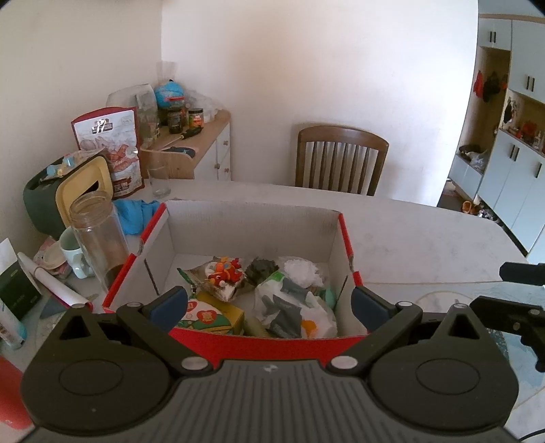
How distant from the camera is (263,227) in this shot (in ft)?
1.282

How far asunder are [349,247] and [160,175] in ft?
1.456

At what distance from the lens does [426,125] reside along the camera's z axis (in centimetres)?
107.5

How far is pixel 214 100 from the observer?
3.520 ft

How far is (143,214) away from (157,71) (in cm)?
87.7

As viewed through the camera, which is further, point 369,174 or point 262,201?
point 369,174

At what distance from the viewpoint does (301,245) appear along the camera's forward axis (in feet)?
1.333

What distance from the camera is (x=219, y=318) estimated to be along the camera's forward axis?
0.272m

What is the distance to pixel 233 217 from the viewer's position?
383 millimetres

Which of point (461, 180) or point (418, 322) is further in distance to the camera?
point (461, 180)

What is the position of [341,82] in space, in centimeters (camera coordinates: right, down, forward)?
(32.7, -66.4, 100.1)

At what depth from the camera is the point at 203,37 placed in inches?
34.88

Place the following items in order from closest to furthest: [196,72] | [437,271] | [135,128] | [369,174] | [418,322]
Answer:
1. [418,322]
2. [437,271]
3. [135,128]
4. [196,72]
5. [369,174]

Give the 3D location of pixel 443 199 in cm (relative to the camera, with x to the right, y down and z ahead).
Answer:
(186.2, -30.0, 227.9)

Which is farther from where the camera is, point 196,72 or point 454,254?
point 196,72

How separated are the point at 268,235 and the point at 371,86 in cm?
101.7

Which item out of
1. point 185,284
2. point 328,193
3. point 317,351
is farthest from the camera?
point 328,193

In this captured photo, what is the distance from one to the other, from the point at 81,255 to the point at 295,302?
326 millimetres

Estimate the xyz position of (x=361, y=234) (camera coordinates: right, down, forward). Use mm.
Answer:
(187, 14, 502)

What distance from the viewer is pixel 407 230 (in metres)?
0.520

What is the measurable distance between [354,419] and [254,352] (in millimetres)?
185

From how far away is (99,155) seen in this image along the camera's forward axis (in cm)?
45.1

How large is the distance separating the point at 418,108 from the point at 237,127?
36.19 inches
